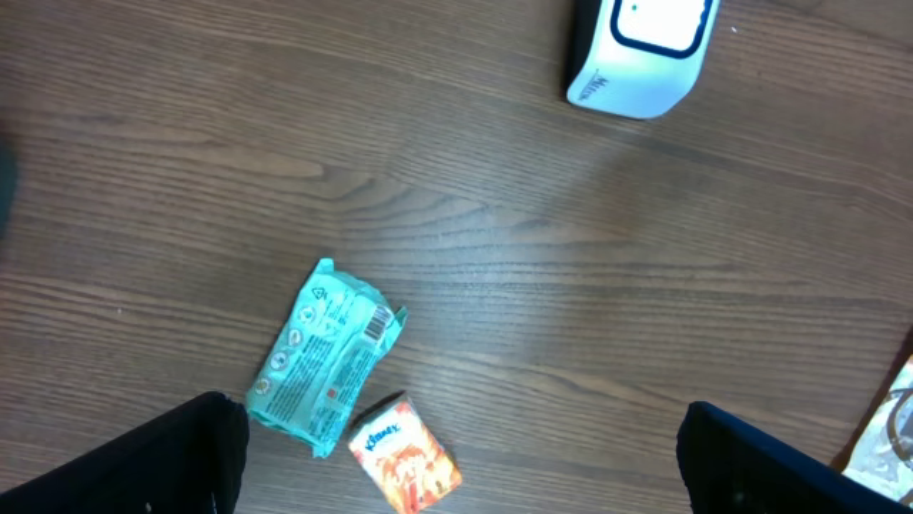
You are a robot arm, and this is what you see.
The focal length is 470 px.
[request] How far away along the pointing direction is the orange packet at [404, 459] from the gripper fingertips?
(a) 16.1 cm (b) 34.7 cm
[reply] (a) 16.1 cm
[request] Left or right of the gripper: the orange packet at [404, 459]?
(a) left (b) right
[reply] (a) left
[request] Compute the lateral displacement of the teal packet at [344, 326] from the center of the fingertips.
(a) left by 8.2 cm (b) right by 8.2 cm
[reply] (a) left by 8.2 cm
[request] Say the depth of the teal packet at [344, 326].
(a) 94.7 cm (b) 33.4 cm (c) 56.2 cm
[reply] (b) 33.4 cm
